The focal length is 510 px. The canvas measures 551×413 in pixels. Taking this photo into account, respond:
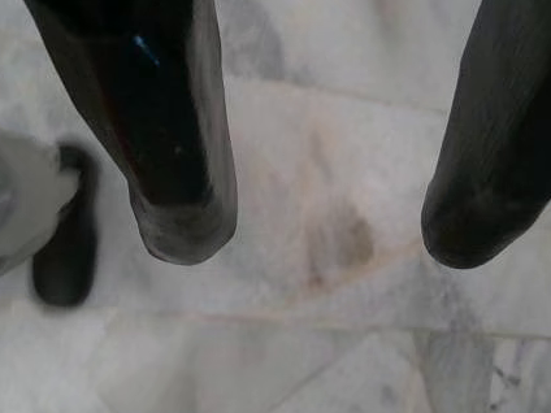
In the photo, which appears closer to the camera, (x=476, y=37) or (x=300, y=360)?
(x=476, y=37)

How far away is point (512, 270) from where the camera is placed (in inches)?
27.95

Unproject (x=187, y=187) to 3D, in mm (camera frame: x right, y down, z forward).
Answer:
(-12, -2, 70)

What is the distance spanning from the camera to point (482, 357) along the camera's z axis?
0.669 meters

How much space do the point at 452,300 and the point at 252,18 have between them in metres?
0.463

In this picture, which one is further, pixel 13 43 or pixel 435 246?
pixel 13 43

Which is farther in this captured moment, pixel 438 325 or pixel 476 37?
pixel 438 325

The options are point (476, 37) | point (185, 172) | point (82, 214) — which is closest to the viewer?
point (185, 172)

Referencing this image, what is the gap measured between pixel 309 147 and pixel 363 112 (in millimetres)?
94

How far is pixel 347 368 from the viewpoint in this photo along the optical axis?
624 mm

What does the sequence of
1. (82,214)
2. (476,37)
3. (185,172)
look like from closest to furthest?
(185,172) < (476,37) < (82,214)

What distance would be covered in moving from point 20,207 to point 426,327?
52.7 centimetres

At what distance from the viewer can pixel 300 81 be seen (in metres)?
0.696

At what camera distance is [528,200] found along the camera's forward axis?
72 millimetres

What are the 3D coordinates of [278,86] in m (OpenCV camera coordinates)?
(0.005, -0.156, 0.688)

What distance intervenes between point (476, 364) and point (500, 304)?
3.62 inches

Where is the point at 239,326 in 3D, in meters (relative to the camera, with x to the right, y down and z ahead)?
(-0.043, 0.145, 0.608)

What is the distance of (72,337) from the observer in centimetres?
56.9

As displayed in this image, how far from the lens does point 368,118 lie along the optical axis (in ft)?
2.314

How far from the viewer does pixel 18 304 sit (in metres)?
0.566

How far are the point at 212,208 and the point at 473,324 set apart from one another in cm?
67.7

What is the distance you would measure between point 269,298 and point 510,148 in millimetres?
570

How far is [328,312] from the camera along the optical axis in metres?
0.634
